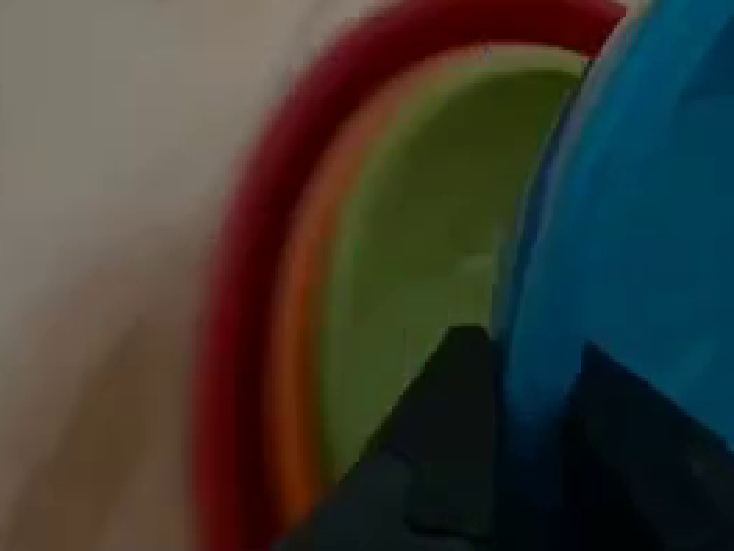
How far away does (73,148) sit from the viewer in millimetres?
286

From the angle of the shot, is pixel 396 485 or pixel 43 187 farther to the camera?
pixel 43 187

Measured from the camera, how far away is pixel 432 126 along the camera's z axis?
9.33 inches

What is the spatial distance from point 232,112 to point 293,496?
0.546ft

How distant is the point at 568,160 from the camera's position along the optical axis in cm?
8.8

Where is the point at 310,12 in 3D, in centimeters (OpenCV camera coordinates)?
(-2.2, -10.4, 35.2)

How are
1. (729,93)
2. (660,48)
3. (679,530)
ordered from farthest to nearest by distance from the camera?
(729,93), (660,48), (679,530)

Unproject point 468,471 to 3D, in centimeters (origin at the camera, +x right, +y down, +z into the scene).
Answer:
(0.8, 1.5, 7.0)

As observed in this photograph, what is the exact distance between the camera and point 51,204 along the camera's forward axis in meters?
0.278

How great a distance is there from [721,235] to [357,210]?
103mm

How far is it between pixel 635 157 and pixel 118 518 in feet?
0.712

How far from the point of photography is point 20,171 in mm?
276

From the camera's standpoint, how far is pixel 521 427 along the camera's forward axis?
8.7cm

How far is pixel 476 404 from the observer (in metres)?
0.083

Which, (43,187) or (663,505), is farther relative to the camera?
(43,187)

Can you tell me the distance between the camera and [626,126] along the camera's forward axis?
87 millimetres

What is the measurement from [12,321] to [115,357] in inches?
1.19
